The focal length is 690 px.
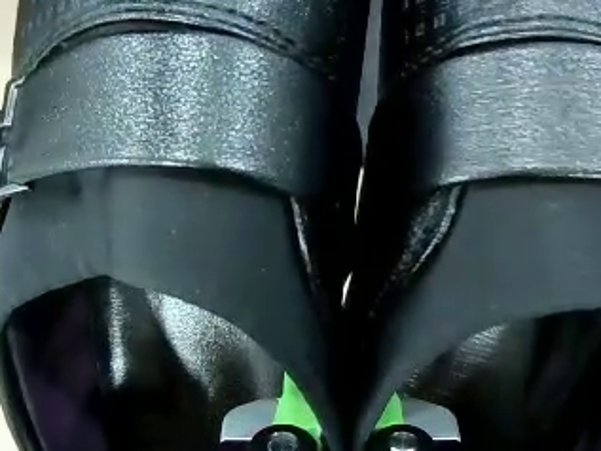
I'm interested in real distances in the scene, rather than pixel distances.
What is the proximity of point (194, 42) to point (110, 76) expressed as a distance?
14mm

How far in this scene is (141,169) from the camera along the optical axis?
0.103m

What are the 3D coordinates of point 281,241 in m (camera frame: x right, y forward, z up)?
(-0.003, 0.108, -0.003)

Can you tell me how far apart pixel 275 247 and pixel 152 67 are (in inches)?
1.35

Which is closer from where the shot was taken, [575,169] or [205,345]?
[575,169]

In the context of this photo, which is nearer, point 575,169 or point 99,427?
point 575,169

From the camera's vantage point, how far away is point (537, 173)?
3.91 inches

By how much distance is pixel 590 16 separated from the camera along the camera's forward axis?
0.101m

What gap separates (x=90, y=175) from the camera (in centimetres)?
10.4

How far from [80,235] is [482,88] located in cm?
6.7

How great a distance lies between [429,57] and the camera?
11.3 centimetres

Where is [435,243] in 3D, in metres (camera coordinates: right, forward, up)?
(0.021, 0.105, -0.003)

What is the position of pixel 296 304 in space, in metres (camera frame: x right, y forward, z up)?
(-0.001, 0.108, -0.013)

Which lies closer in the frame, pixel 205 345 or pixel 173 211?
pixel 173 211

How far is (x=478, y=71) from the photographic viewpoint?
0.105 metres

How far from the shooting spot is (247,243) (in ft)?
0.345

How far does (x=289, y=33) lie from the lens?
111mm

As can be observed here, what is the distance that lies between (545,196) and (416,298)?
0.025 m

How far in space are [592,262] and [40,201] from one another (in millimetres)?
87

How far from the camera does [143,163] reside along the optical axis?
102 mm
